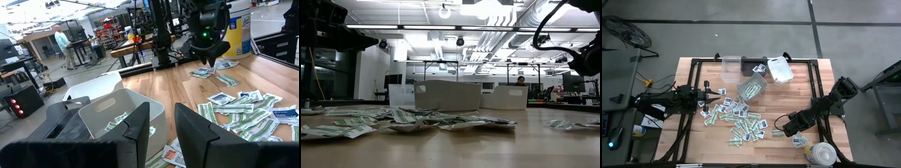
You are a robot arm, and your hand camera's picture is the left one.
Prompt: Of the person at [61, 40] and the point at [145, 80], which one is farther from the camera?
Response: The person at [61, 40]

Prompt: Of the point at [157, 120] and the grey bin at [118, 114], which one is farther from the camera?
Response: The grey bin at [118, 114]

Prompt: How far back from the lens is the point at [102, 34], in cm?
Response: 447.8 cm

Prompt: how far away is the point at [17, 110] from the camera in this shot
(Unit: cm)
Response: 260.6 cm

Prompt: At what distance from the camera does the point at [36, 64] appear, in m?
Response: 3.788 m

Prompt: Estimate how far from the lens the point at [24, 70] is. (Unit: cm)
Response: 343.9 cm

